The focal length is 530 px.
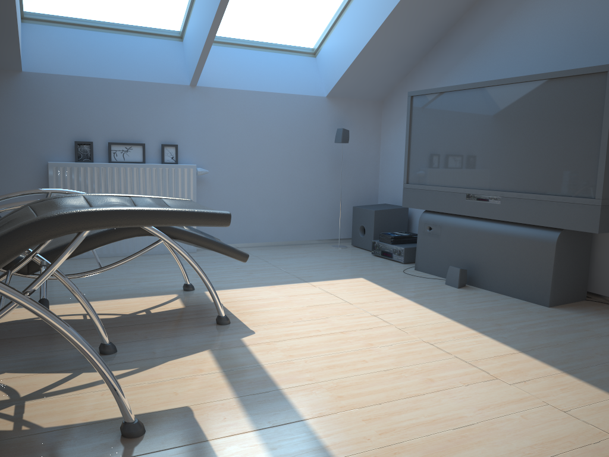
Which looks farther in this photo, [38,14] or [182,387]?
[38,14]

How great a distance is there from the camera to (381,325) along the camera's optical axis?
112 inches

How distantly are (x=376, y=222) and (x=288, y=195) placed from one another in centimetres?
93

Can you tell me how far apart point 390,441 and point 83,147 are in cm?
369

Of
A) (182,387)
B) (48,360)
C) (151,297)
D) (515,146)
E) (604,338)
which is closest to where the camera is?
(182,387)

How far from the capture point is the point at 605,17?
3.38m

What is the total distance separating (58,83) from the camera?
4280 millimetres

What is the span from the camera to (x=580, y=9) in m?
3.53

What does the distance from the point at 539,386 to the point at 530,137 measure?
185cm

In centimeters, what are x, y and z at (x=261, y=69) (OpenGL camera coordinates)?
(-42, 155, -515)

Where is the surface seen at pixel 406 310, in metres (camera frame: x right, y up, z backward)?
(0.61, -0.49, -3.14)

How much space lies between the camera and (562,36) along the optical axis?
366 cm

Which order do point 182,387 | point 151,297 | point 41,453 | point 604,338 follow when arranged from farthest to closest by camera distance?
point 151,297 > point 604,338 > point 182,387 > point 41,453

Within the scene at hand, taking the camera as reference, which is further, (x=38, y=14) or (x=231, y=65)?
(x=231, y=65)

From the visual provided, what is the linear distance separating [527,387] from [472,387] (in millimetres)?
228

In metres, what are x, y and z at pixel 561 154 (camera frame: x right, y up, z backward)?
(1.57, 0.45, -3.22)

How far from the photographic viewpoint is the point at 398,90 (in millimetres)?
5373

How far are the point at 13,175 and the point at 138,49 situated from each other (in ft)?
4.97

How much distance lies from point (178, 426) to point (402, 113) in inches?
168

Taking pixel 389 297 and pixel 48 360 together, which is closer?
pixel 48 360

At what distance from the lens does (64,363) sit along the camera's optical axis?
87.5 inches

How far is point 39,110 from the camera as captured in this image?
13.9 ft

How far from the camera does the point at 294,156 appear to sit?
5.27m
